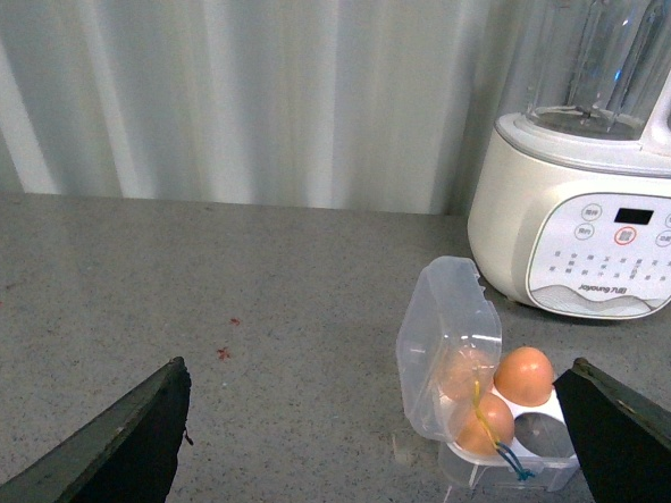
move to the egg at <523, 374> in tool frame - right by 131 millimetres, down by 156 millimetres and forward by 174 millimetres
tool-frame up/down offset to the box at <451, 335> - down by 87 millimetres
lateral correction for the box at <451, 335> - right
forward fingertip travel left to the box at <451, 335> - 129 millimetres
